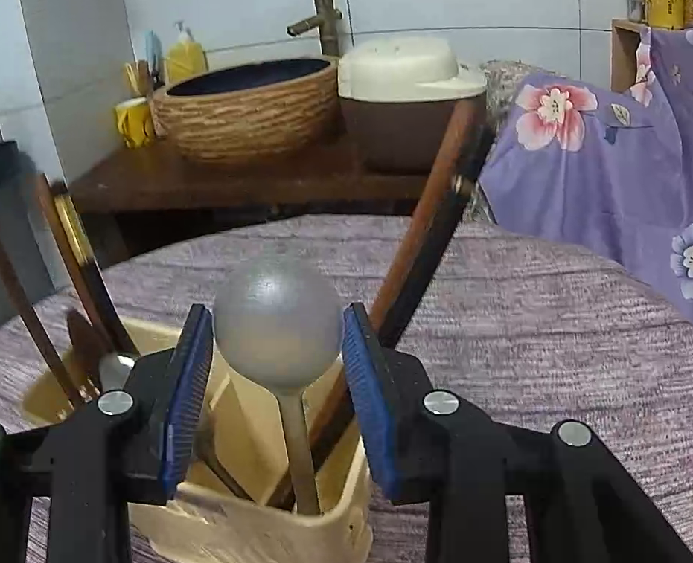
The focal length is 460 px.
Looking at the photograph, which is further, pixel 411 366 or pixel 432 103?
pixel 432 103

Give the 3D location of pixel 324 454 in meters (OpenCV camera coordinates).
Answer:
(-0.007, 0.072, 0.180)

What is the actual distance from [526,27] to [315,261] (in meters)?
0.868

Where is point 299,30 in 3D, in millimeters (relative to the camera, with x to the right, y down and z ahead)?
(-88, -524, 855)

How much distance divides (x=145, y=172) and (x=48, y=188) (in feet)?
2.337

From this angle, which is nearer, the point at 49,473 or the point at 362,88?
the point at 49,473

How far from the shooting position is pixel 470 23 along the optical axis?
943 millimetres

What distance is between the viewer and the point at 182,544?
0.681ft

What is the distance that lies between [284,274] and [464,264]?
0.374m

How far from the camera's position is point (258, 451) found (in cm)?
22.6

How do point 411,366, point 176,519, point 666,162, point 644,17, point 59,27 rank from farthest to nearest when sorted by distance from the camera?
point 644,17 → point 59,27 → point 666,162 → point 176,519 → point 411,366

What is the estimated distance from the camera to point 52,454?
0.064 m

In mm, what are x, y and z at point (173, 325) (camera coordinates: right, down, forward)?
(-170, 48, 432)

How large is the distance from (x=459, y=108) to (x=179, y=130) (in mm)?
705

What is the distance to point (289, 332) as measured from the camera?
12.3 centimetres

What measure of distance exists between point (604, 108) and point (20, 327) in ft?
2.835

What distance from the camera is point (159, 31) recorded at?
98.1cm

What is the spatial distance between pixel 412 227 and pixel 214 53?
1.082 m

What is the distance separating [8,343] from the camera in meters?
0.404

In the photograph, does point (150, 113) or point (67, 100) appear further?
point (150, 113)

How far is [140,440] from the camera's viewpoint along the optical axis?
0.240 feet

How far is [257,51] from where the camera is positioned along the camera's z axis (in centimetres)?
101.2

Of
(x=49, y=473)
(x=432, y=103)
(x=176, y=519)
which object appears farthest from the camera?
(x=432, y=103)
